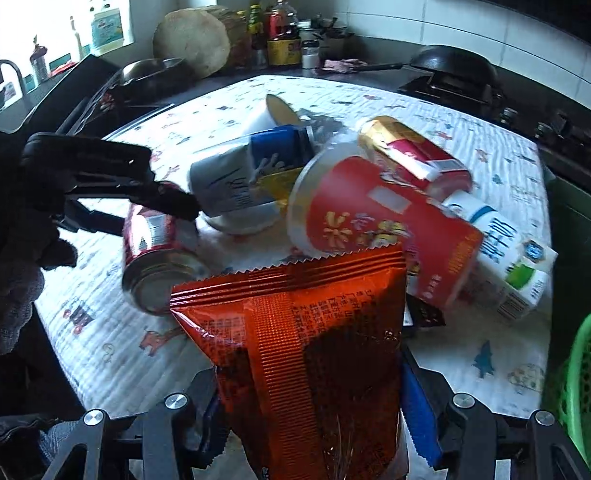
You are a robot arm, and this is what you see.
In this photo, of the point at 128,287 and the point at 383,382, the one closer to the camera is the point at 383,382.
In this photo, of the point at 535,369 and the point at 206,246, the one closer to the camera is the point at 535,369.
In this photo, of the point at 384,210 and the point at 261,108, the one closer to the camera is the point at 384,210.
The estimated distance from the point at 128,287 to the point at 535,369 is 294mm.
The distance between the lens and the point at 411,304 is 182mm.
distance from the point at 411,304 to the point at 384,210 is roughly 67mm
A straight line from the point at 261,108 to the point at 206,246 would be 145mm long.
